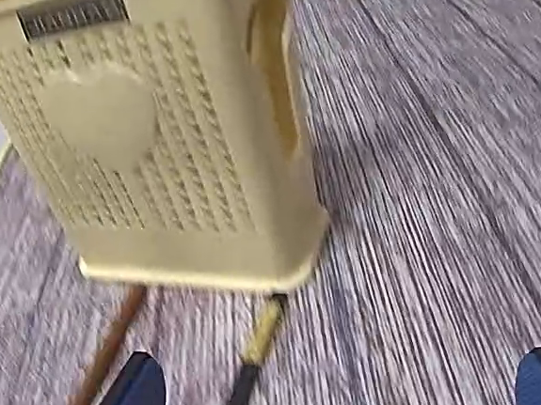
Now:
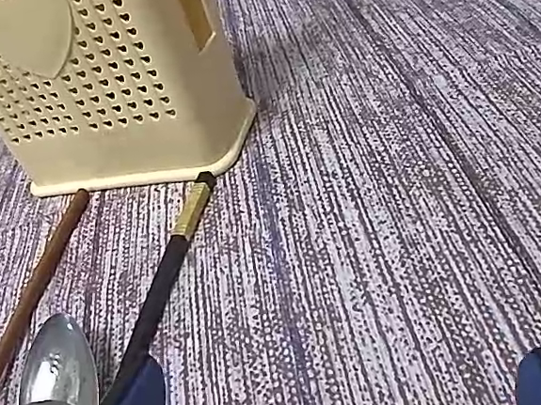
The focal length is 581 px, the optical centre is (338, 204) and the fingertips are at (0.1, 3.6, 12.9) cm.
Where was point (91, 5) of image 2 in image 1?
[180, 107]
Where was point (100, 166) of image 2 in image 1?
[160, 260]
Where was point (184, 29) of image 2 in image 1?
[275, 143]
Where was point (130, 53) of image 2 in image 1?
[215, 162]
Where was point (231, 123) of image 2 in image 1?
[306, 236]
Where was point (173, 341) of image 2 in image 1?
out of view
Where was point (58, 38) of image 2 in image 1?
[137, 134]
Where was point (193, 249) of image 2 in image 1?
[264, 377]
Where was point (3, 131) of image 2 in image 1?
[55, 203]
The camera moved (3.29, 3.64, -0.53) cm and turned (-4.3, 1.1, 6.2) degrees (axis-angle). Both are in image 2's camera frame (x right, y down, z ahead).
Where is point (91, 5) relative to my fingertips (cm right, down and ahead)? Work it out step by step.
Same point in image 1: (180, 107)
Lens distortion: too large to triangulate
Estimated depth ≈ 20.8 cm
Right of the camera ≈ -9.9 cm
Down from the camera ≈ -8.0 cm
From the fingertips = (right, down, depth) - fingertips = (-9.9, -8.0, 20.8) - (0.1, 3.6, 12.9) = (-10.0, -11.6, 7.9) cm
If I closed now, would that point be between the fingertips? no
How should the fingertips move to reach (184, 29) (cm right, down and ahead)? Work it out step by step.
Same point in image 1: (275, 143)
Lens distortion: too large to triangulate
Estimated depth ≈ 23.1 cm
Right of the camera ≈ -6.5 cm
Down from the camera ≈ -7.4 cm
From the fingertips = (right, down, depth) - fingertips = (-6.5, -7.4, 23.1) - (0.1, 3.6, 12.9) = (-6.6, -11.0, 10.2) cm
If I closed now, would that point be between the fingertips? no
